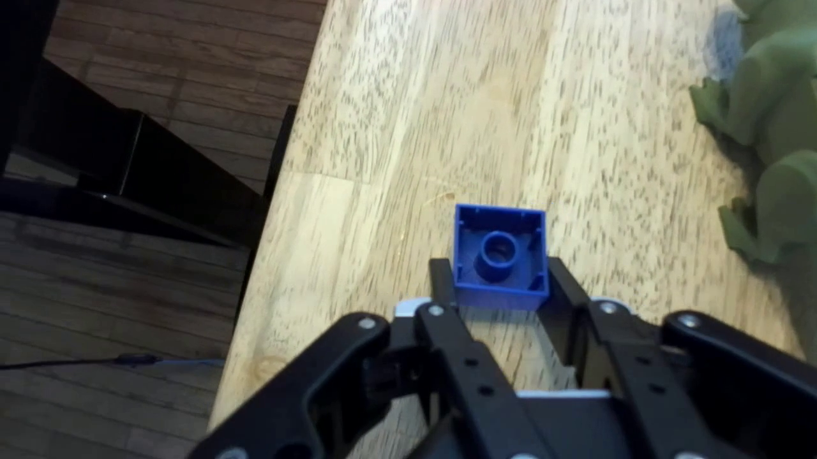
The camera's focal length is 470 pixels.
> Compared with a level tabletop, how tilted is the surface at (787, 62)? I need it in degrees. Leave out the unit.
60
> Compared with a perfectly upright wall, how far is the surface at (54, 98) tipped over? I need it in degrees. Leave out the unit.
4
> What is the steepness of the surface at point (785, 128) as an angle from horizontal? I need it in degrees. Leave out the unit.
89
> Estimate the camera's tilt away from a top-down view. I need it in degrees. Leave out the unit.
11
